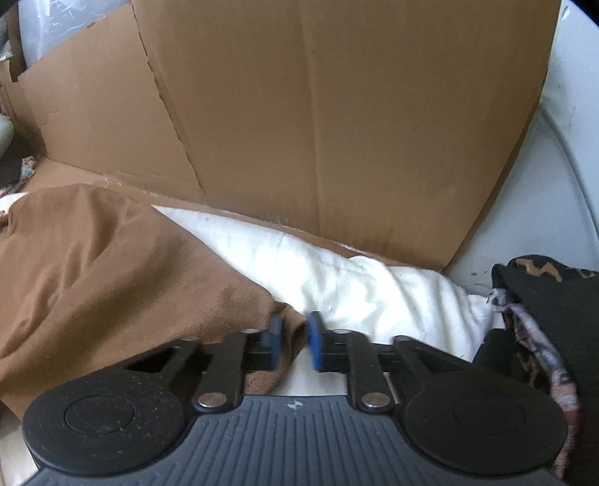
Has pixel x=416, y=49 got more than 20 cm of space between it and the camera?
no
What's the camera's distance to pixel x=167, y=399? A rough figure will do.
5 cm
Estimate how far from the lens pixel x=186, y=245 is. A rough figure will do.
19 cm
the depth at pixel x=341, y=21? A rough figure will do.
9 cm
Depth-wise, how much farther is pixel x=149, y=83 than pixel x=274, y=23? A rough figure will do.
7 cm
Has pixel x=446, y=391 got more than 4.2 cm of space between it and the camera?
yes
